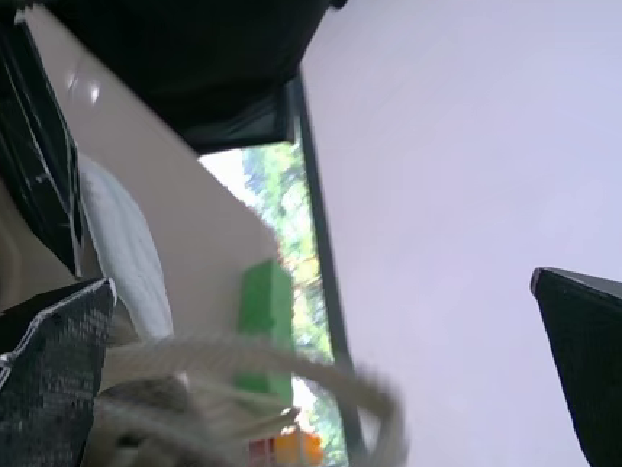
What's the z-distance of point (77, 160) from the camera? 6.3 inches
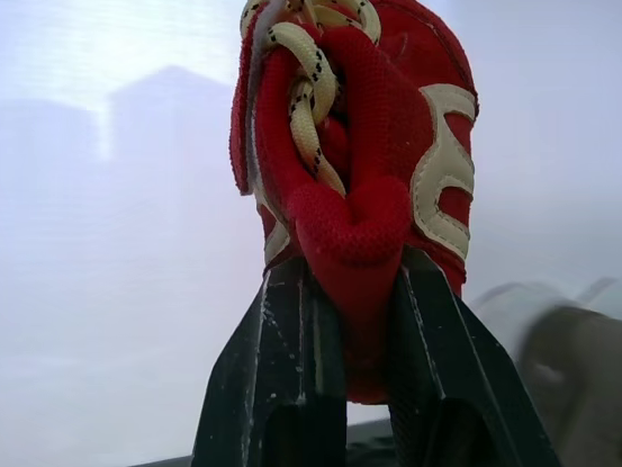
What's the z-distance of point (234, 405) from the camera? 2.4 inches
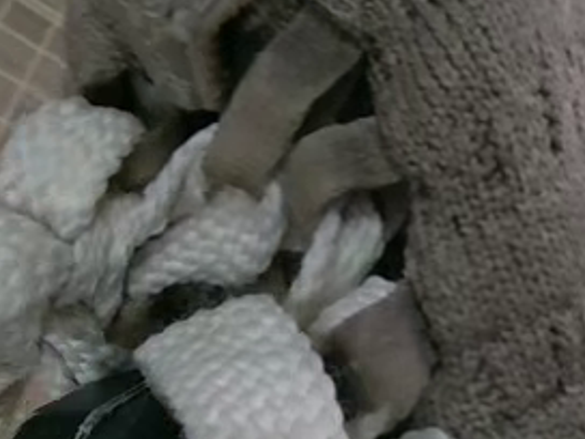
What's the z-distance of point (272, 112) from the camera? 3.3 inches
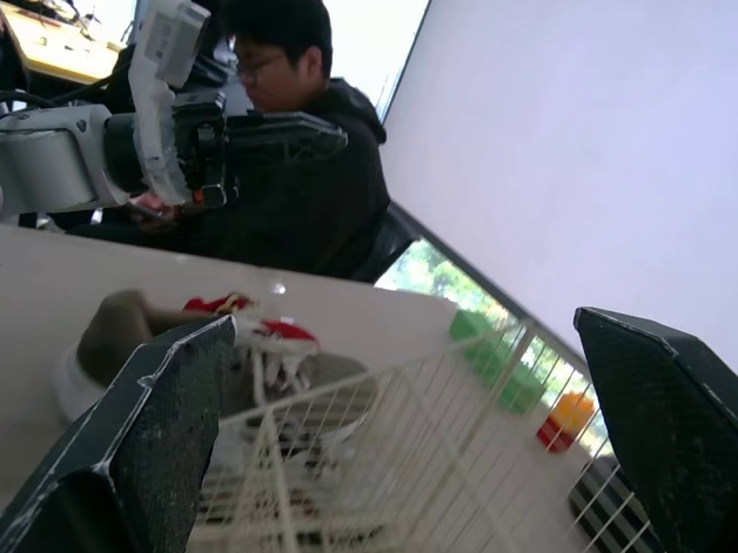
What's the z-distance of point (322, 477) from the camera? 13.3 inches
